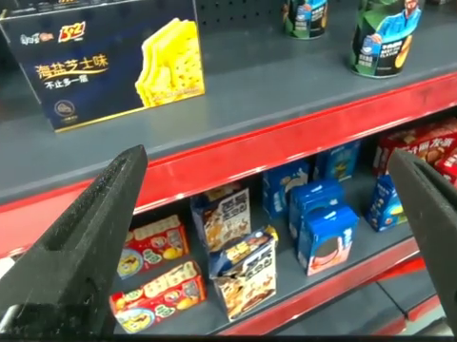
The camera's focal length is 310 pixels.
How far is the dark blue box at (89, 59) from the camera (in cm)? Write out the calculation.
Actual size ≈ 15.6 cm
Edges: (23, 73), (200, 36)
Size in pixels = √((200 − 23)² + (73 − 36)²) = 181 px
Depth = focal length × actual size / size in pixels = 310 × 15.6 / 181 = 26.7 cm
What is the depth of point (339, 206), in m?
0.588
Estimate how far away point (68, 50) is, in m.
0.258
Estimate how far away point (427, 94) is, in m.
0.343
